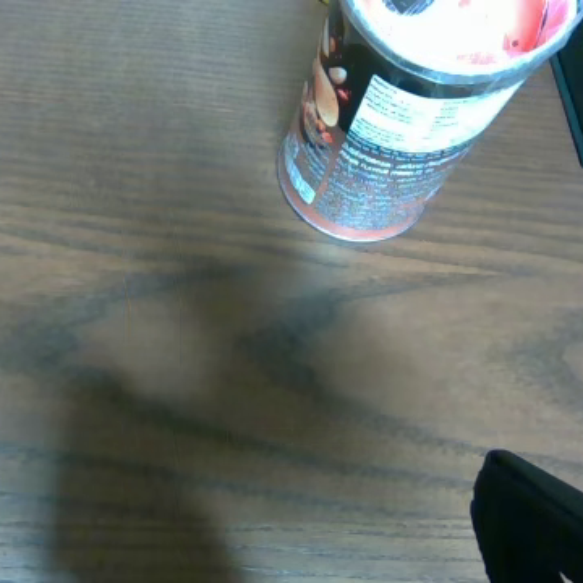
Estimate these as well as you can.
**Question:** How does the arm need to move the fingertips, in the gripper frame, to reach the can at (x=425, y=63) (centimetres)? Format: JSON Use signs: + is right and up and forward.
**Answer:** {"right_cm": 5.1, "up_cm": 6.6, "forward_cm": 7.5}

